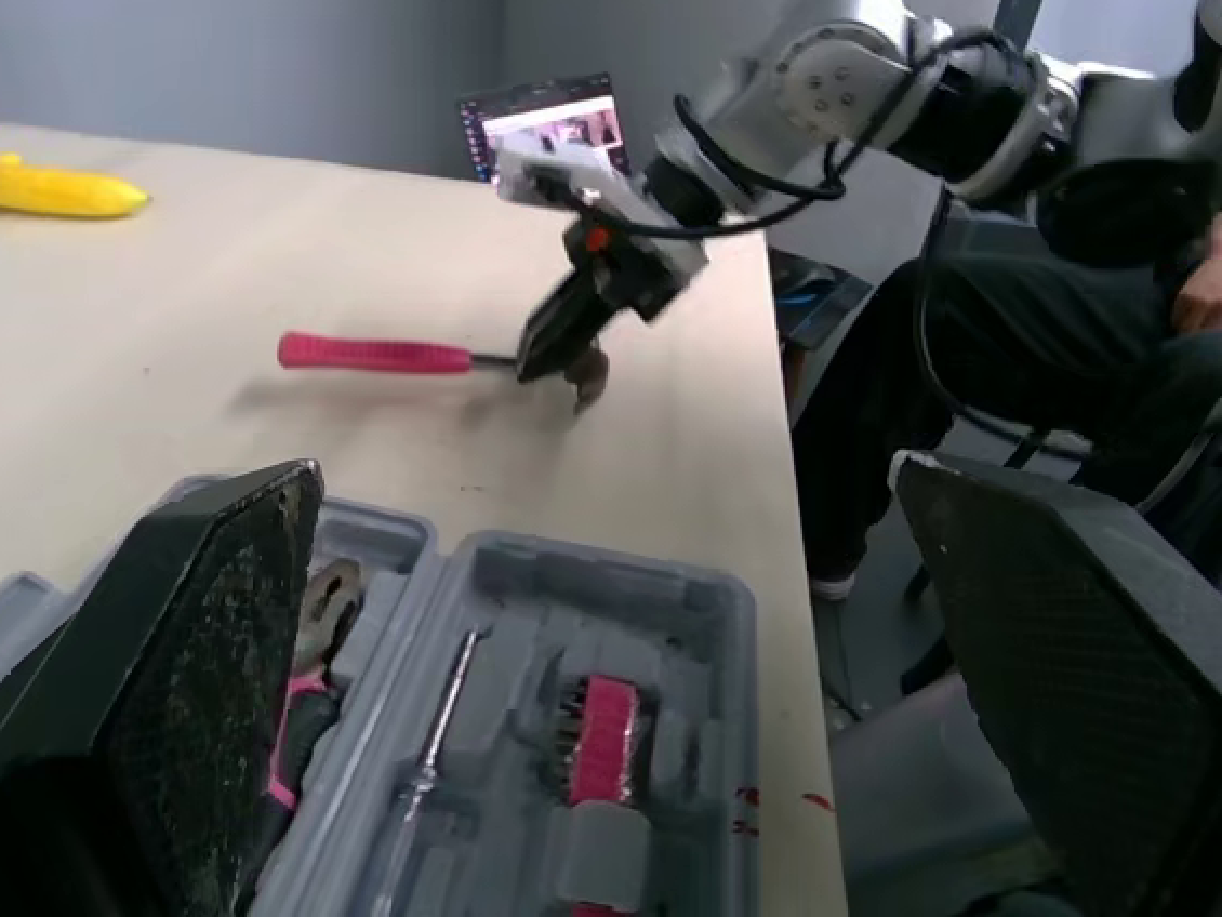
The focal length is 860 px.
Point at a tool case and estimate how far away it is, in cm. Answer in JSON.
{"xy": [565, 613], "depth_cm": 31.8}
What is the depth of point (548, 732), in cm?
27.1
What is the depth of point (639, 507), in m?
0.389
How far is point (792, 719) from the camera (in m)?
0.294
